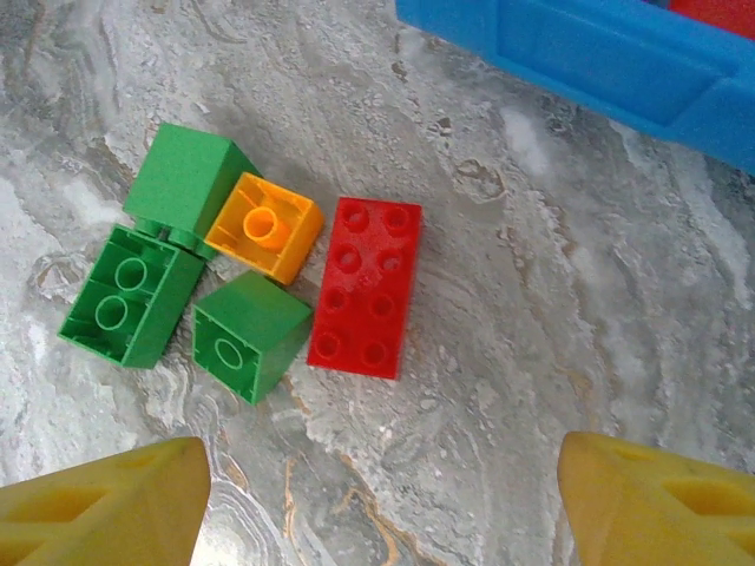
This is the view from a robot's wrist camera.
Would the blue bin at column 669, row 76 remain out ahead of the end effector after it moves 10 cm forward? no
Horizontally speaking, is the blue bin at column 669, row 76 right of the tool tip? yes
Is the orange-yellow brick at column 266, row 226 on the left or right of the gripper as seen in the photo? left
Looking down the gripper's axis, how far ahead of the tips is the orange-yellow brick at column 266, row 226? roughly 4.0 in
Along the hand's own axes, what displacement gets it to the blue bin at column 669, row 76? 3.4 in right / 2.8 in up / 3.1 in forward
